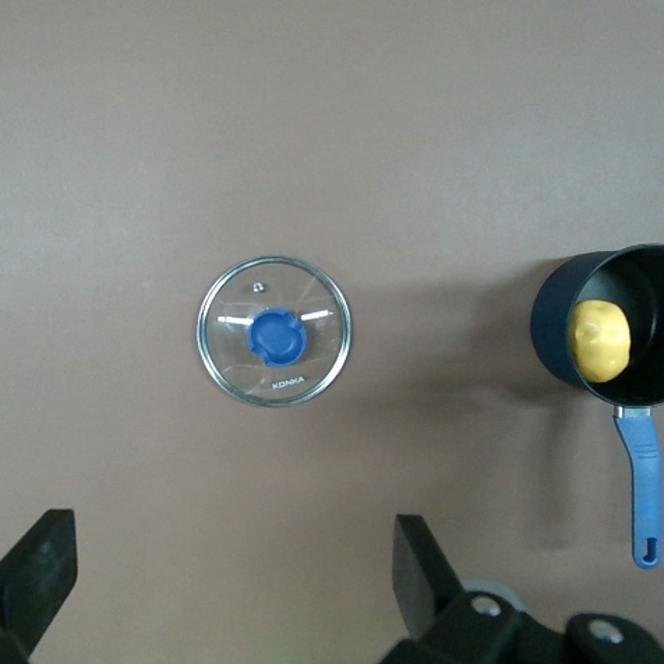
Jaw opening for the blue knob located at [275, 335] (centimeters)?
Close to 6.3 cm.
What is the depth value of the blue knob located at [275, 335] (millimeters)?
The blue knob located at [275, 335] sits about 564 mm away.
